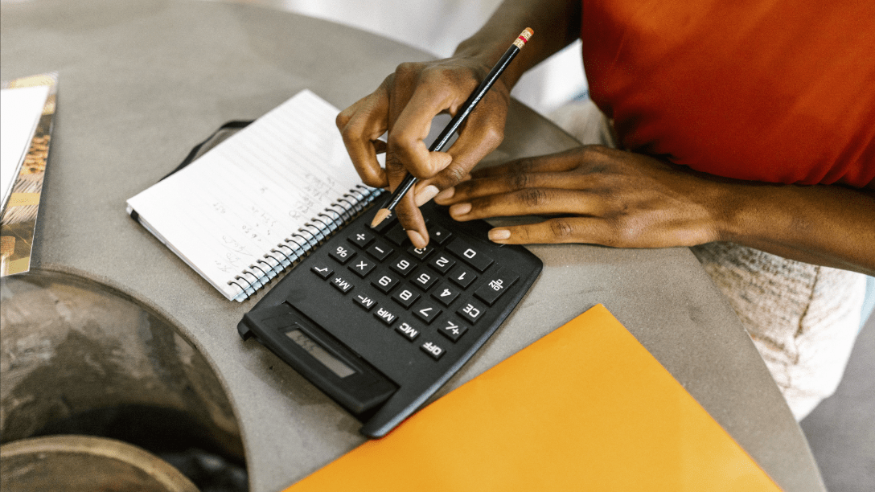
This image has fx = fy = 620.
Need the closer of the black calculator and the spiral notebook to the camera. The black calculator
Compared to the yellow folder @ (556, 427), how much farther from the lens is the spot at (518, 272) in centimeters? 5.5 centimetres
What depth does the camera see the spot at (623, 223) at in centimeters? 40.9 centimetres
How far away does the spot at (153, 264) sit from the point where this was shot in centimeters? 39.5 centimetres
